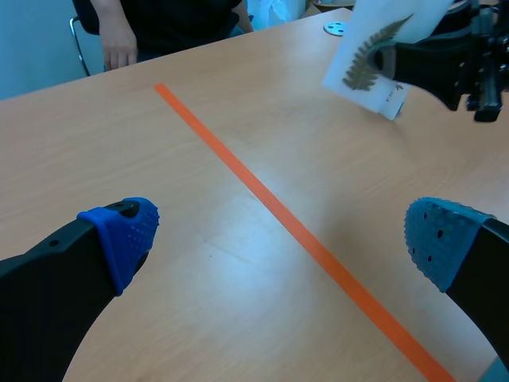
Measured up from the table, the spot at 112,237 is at 9.0 inches.
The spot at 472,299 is 8.9 inches above the table.
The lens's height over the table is 12.1 inches.
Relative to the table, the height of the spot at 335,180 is 0.0 inches.
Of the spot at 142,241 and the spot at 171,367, the spot at 142,241 is higher.
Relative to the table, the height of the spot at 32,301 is 9.4 inches.
